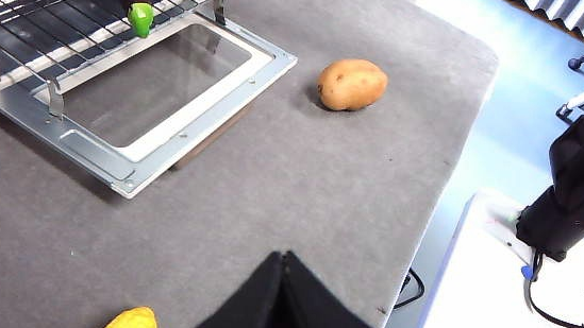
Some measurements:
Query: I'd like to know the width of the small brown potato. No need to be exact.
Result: About 61 mm, judging by the image.
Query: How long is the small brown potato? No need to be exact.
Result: around 87 mm
